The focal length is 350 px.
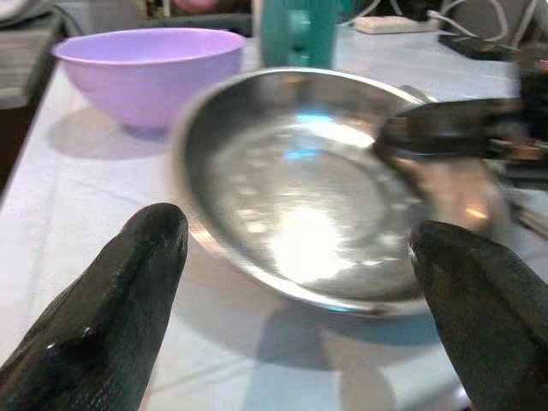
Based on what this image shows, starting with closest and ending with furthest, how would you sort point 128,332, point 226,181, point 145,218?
1. point 128,332
2. point 145,218
3. point 226,181

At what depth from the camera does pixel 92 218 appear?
18.8cm

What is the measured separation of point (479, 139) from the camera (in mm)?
163

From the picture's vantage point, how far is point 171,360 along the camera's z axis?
0.124 meters

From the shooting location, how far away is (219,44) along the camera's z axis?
0.307 meters

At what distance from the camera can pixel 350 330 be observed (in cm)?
13.5

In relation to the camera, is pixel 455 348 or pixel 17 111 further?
pixel 17 111

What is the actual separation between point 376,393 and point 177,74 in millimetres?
206

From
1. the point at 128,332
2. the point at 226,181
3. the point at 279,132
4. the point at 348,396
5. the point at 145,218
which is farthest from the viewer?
the point at 279,132

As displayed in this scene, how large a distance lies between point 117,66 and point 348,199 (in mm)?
161

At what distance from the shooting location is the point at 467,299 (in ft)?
0.241

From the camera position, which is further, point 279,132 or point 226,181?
point 279,132

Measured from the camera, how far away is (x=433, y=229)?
90 millimetres

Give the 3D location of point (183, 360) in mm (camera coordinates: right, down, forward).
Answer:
(-33, 55, 124)

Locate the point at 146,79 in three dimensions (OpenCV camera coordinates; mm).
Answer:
(-83, -80, 220)

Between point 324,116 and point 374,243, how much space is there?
100 mm

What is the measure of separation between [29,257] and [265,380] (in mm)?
127

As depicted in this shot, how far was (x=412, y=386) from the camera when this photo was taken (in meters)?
0.119

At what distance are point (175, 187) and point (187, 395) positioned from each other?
7.6cm

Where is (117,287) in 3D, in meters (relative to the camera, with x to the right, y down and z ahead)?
(-0.028, 0.014, 0.062)

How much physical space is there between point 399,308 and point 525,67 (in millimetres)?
116

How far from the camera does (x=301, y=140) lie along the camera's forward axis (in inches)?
8.89

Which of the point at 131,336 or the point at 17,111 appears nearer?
the point at 131,336
